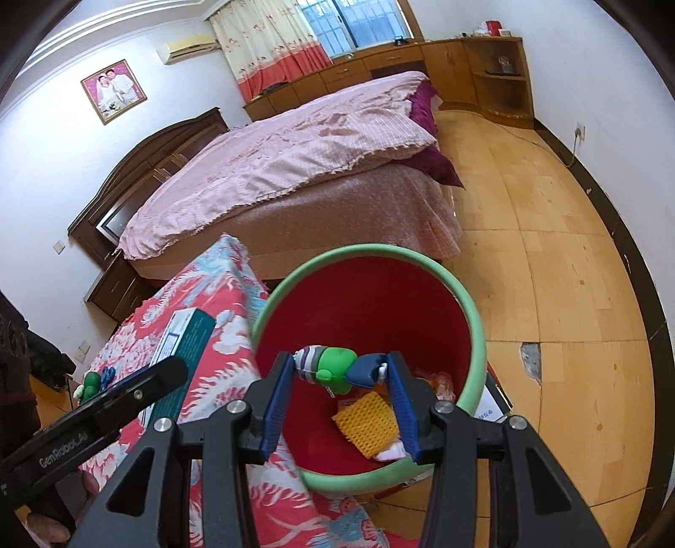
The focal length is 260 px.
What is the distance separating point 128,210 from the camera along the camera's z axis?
59.39 inches

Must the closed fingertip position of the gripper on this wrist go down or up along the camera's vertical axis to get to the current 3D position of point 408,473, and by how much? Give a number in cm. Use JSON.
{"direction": "down", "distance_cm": 8.1}

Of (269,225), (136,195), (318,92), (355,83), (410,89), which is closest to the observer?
(269,225)

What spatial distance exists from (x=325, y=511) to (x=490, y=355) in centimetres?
63.3

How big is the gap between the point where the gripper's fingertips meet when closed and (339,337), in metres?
0.238

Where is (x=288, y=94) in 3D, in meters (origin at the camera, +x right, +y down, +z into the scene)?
(-0.594, -2.357, 2.360)

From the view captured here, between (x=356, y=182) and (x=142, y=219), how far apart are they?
5.278ft

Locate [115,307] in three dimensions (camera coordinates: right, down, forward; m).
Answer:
(-1.549, 0.100, 1.301)

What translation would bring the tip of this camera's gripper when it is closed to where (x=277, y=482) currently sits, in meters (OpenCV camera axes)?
(-0.043, 0.093, 0.010)

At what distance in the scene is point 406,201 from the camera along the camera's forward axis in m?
0.581

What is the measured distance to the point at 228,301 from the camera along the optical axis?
292 millimetres

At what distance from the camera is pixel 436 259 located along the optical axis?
0.668m

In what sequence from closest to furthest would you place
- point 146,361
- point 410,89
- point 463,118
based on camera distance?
point 146,361, point 410,89, point 463,118

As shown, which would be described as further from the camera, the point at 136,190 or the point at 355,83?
the point at 355,83

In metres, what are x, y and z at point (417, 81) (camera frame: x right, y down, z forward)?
(0.491, -1.326, 1.162)

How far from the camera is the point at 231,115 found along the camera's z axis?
2.457 meters

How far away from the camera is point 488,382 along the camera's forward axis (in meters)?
0.354

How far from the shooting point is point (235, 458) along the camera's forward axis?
0.182 feet

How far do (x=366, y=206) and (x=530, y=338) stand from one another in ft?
1.975

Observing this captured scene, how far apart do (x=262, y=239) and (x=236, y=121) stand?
284.8 centimetres

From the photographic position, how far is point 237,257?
0.395 m

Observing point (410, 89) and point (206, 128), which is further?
point (206, 128)

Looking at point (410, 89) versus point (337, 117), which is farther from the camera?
point (410, 89)

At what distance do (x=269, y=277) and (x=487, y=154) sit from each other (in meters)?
1.473

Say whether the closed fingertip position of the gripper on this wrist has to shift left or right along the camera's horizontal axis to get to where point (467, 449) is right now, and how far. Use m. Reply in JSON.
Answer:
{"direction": "right", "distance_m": 0.034}

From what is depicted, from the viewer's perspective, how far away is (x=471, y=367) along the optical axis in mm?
161

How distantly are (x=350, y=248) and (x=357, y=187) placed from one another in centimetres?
36.8
